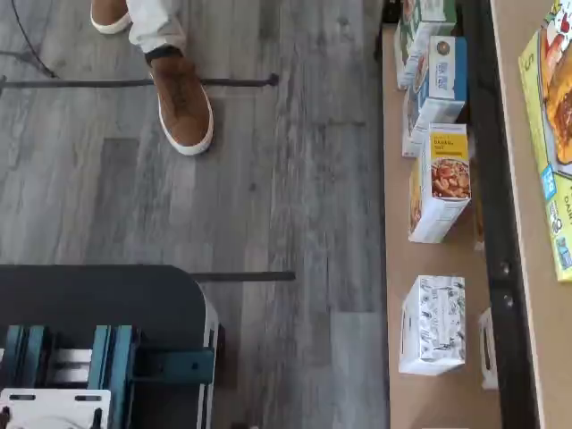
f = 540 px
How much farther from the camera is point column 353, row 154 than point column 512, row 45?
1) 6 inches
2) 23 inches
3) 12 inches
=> 2)
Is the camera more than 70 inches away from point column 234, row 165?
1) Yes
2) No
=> 2)
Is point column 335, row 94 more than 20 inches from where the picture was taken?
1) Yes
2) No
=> 1)
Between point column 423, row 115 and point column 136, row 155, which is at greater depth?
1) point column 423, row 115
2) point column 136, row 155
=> 2)
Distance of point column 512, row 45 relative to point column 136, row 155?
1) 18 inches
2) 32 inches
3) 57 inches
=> 2)
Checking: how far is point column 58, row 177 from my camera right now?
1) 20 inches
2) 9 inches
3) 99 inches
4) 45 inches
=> 4)
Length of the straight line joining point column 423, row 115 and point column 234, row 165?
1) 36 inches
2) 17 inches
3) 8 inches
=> 2)
